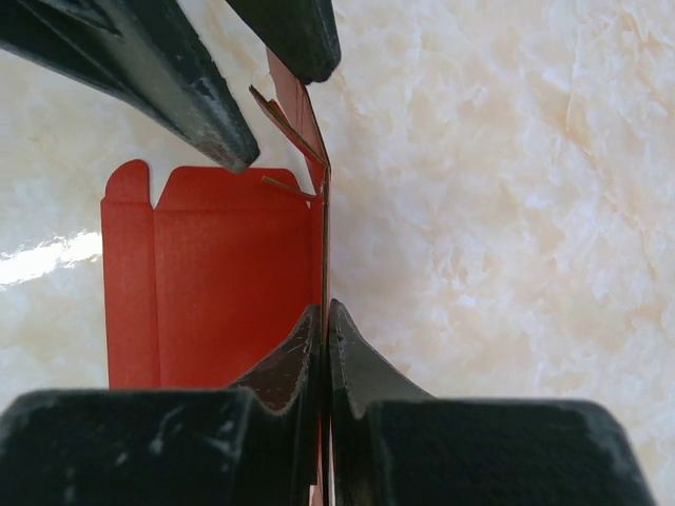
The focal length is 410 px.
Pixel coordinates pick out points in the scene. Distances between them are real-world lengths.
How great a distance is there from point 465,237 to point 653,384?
20.0 cm

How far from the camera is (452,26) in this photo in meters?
0.25

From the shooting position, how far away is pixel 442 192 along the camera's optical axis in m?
0.25

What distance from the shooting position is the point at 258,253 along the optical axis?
8.65 inches

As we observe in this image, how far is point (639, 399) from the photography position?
1.004ft

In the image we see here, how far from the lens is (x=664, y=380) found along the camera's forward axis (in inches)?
12.33

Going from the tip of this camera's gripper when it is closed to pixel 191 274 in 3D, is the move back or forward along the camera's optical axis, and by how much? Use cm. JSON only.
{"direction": "forward", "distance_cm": 6.2}

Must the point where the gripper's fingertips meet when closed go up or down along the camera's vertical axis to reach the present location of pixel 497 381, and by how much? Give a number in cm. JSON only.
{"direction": "down", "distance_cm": 6.1}

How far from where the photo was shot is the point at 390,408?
0.03 metres

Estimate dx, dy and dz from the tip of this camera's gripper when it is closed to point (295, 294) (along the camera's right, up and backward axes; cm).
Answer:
(-1.9, -0.1, -7.7)

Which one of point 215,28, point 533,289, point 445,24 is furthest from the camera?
point 533,289

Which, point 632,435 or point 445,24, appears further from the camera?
point 632,435

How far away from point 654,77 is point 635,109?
30 mm

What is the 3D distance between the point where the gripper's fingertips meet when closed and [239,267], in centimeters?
8.4

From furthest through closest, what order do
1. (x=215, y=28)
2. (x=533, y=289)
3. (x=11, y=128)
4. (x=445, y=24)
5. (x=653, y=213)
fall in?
(x=653, y=213) → (x=533, y=289) → (x=445, y=24) → (x=215, y=28) → (x=11, y=128)

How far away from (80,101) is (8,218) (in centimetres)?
6.4

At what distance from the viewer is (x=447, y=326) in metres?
0.26

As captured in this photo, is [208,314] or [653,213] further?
[653,213]

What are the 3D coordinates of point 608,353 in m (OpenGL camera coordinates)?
(0.196, -0.070, -0.296)

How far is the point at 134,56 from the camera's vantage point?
3.04 inches

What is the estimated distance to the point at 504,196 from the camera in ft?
0.87

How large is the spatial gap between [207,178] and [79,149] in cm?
6.0

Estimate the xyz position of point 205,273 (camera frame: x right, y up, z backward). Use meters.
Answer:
(-0.068, -0.009, -0.213)

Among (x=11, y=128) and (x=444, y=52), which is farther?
(x=444, y=52)

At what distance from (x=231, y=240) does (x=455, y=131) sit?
150mm

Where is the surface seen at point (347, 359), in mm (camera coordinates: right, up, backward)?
(2, -23, -93)

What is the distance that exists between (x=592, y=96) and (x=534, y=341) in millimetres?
175
